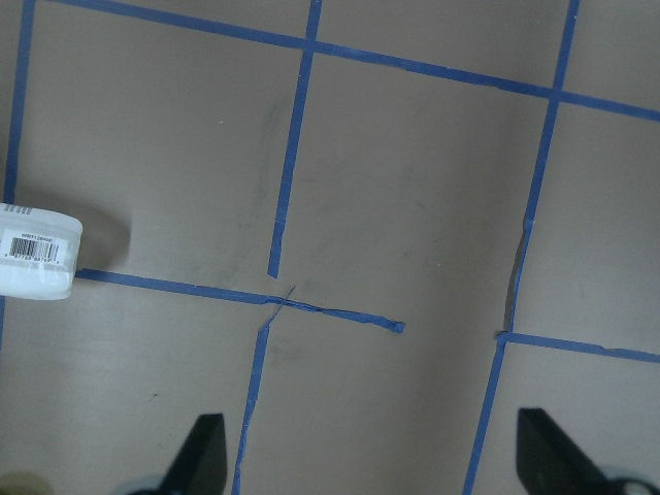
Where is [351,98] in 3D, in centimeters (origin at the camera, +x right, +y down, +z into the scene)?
(1.7, -13.8, 44.3)

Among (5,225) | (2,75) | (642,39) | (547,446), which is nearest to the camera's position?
(547,446)

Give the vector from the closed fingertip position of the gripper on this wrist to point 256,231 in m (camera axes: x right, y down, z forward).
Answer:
(-0.084, -0.073, 0.293)

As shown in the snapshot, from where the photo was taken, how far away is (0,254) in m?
0.37

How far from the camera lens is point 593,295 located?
48.8cm

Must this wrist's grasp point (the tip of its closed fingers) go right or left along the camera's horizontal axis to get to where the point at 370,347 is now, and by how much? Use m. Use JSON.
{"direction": "right", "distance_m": 0.027}

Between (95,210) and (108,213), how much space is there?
0.01 meters

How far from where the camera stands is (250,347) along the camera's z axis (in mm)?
469

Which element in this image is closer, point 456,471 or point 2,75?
point 2,75

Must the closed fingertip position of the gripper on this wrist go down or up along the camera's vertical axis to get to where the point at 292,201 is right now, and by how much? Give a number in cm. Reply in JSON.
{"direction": "up", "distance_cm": 10.1}

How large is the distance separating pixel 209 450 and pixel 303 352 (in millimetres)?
349

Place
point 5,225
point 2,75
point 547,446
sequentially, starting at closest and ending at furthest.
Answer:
point 547,446 < point 5,225 < point 2,75

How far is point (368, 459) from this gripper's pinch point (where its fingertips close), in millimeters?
372

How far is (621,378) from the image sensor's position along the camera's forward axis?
504 mm

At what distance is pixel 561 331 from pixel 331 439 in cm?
26.0

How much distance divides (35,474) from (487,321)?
47.4 cm

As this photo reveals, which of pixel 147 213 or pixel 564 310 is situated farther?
pixel 564 310

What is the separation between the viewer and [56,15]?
1.358ft

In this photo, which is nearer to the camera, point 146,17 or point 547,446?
point 547,446

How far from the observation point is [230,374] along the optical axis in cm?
47.1

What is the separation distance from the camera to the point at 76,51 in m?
0.42

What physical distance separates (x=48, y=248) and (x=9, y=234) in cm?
3.1

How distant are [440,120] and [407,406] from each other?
28.6 cm

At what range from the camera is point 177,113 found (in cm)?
43.3

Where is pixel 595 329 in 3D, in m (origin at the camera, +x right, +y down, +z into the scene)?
(0.271, 0.085, 0.494)

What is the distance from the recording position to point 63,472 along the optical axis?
0.47m

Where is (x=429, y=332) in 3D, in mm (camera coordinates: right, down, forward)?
(97, 85, 481)
